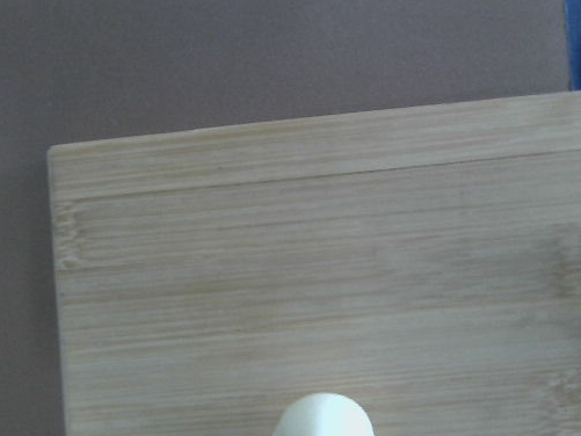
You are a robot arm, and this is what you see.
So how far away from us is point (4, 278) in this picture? 193 mm
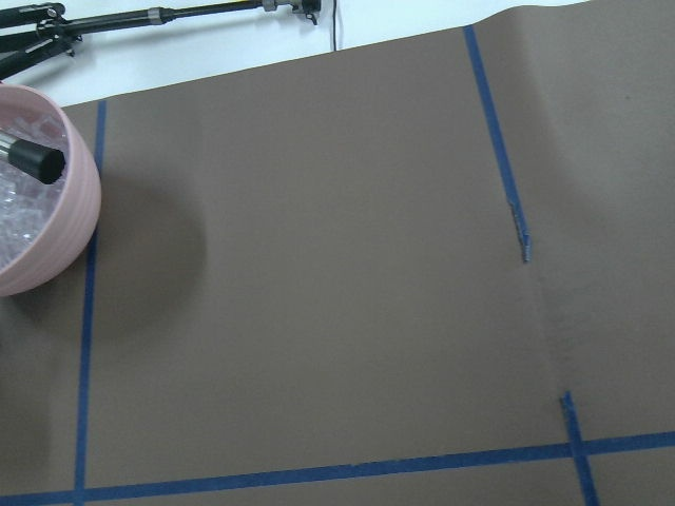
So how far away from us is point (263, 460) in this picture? 393 mm
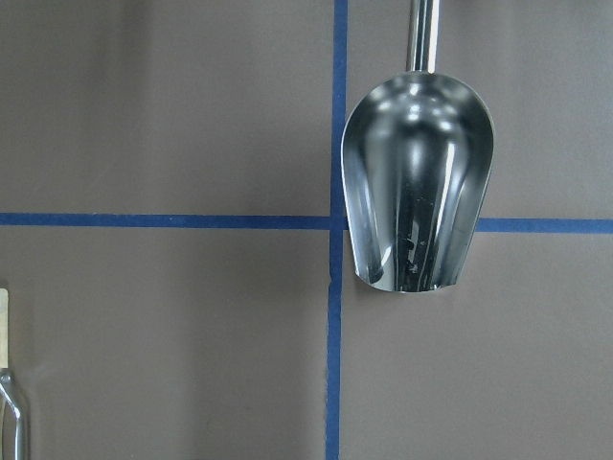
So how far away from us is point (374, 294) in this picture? 328 mm
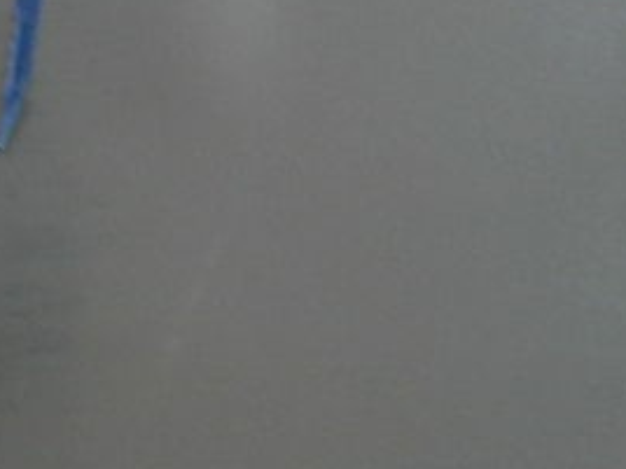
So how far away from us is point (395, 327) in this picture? 379 mm
